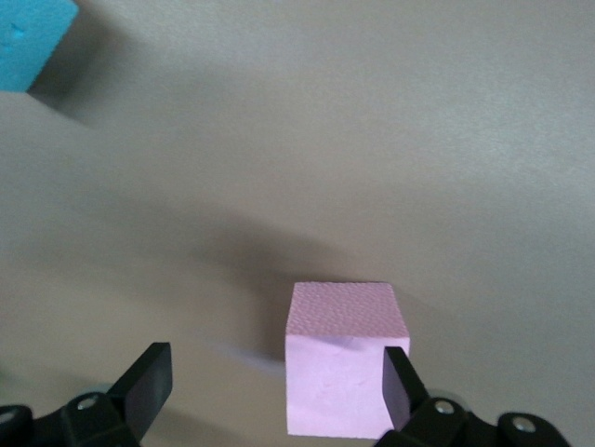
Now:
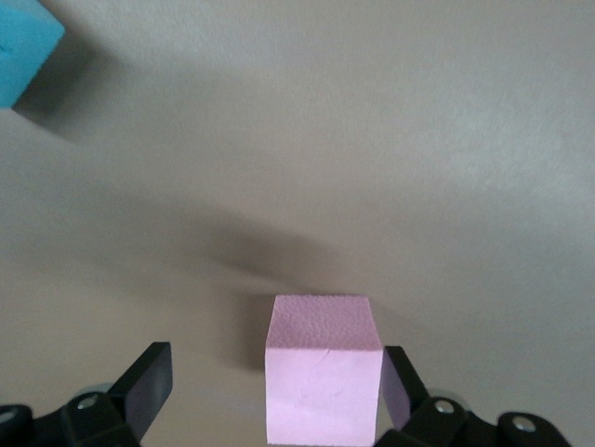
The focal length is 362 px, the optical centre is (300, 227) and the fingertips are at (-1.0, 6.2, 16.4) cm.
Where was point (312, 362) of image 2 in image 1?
[335, 350]
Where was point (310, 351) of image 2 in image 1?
[332, 338]
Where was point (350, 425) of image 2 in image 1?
[375, 416]
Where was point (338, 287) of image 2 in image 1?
[360, 275]
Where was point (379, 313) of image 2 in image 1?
[404, 300]
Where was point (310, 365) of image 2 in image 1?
[333, 353]
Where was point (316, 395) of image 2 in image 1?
[339, 384]
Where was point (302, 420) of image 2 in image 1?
[324, 411]
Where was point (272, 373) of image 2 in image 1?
[293, 361]
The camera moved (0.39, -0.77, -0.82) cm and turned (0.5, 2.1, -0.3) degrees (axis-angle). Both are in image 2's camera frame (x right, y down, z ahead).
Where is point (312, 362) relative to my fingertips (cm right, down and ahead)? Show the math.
Match in image 1: (335, 350)
Lens distortion: small
With the camera's turn undone = (335, 350) rotated by (-0.5, -2.1, 0.3) degrees = (321, 353)
Parallax in x = 321 - 312 = 9 px, too small to triangulate
Depth ≈ 17.9 cm
Right of the camera = (x - centre x) * depth / focal length = (312 - 300) * 17.9 / 362 = 0.6 cm
Down from the camera = (y - centre y) * depth / focal length = (362 - 227) * 17.9 / 362 = 6.7 cm
Offset = (right, down, depth) - fingertips = (0.6, 6.7, 17.9) - (-1.0, 6.2, 16.4) = (1.6, 0.5, 1.5) cm
Between the fingers? maybe
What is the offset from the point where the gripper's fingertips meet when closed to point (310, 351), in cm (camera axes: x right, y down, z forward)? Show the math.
Match in image 1: (332, 338)
Lens distortion: small
With the camera's turn undone = (332, 338) rotated by (-0.5, -2.1, 0.3) degrees = (318, 341)
Parallax in y = 341 - 351 = -10 px
Pixels from centre = 341 - 227 = 114 px
Depth = (focal length * move down - pixels from centre * move ahead) / parallax = (362 * (-0.77) - 114 * (-0.82)) / (-10) = (-278.74 - (-93.48)) / (-10) = -185.26 / (-10) = 18.5 cm
Right of the camera = (x - centre x) * depth / focal length = (310 - 300) * 18.5 / 362 = 0.5 cm
Down from the camera = (y - centre y) * depth / focal length = (351 - 227) * 18.5 / 362 = 6.3 cm
Offset = (right, down, depth) - fingertips = (0.5, 6.3, 18.5) - (-1.0, 6.2, 16.4) = (1.5, 0.1, 2.1) cm
Between the fingers? no
